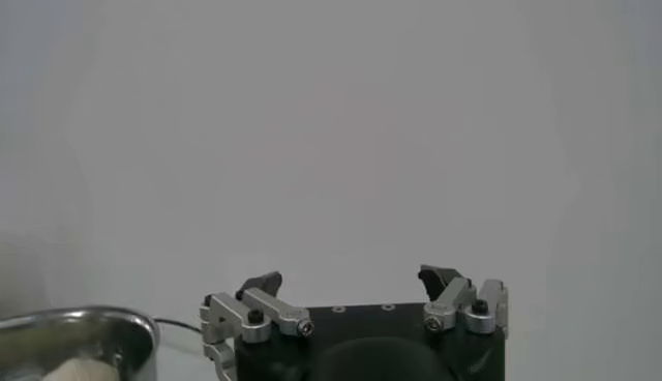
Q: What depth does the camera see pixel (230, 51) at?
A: Approx. 56.2 centimetres
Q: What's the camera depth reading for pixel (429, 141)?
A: Approx. 43.4 centimetres
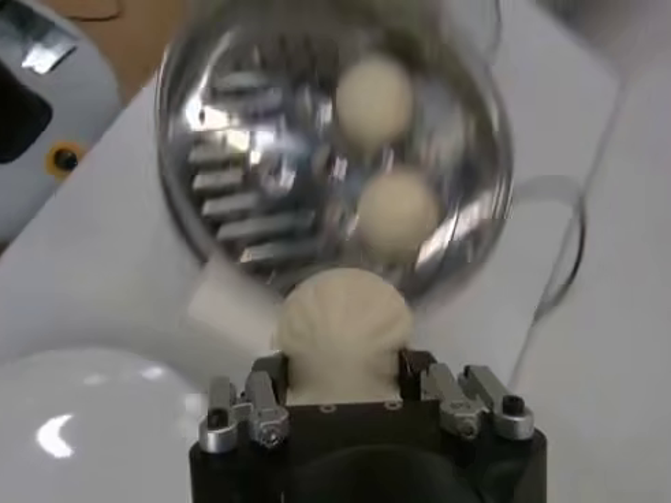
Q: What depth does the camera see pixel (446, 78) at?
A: Approx. 43.7 centimetres
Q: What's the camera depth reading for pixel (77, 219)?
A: Approx. 47.0 centimetres
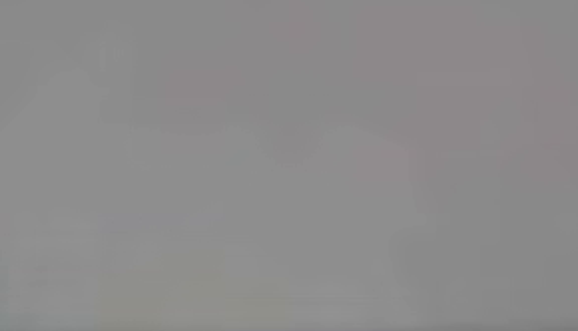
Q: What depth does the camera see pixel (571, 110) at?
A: Approx. 53.4 centimetres
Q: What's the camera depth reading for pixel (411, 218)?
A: Approx. 57.6 centimetres
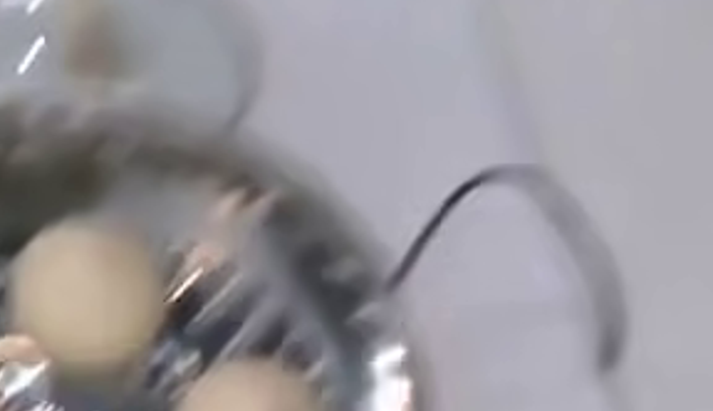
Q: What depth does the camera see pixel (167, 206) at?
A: Approx. 43.2 centimetres
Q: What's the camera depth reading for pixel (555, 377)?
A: Approx. 61.6 centimetres
